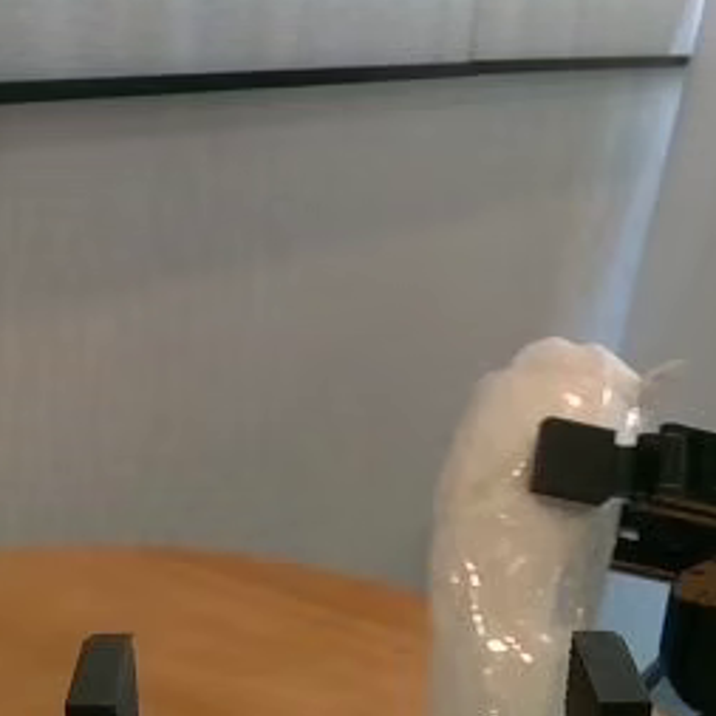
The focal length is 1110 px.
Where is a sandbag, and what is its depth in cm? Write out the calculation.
Pixel: (522, 607)
Endpoints: (432, 570), (599, 604)
Size in the image = √((599 − 432)² + (604 − 570)²) = 170 px
True size ≈ 4.1 cm
Depth = focal length × true size / size in the image = 1110 × 4.1 / 170 = 26.8 cm
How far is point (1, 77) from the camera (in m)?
0.56
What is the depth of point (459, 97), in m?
0.91
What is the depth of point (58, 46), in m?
0.58
